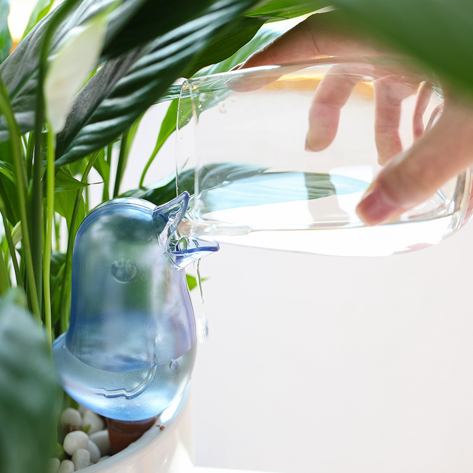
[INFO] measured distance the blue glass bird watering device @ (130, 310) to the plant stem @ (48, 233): 5.8 cm
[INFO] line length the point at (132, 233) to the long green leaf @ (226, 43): 11.2 cm
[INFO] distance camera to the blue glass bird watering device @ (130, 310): 42.1 cm
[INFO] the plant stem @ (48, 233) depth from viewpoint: 42.4 cm
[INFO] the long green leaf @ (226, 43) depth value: 43.8 cm
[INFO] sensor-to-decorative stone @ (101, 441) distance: 49.3 cm
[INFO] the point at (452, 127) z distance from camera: 31.8 cm
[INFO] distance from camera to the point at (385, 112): 39.4 cm
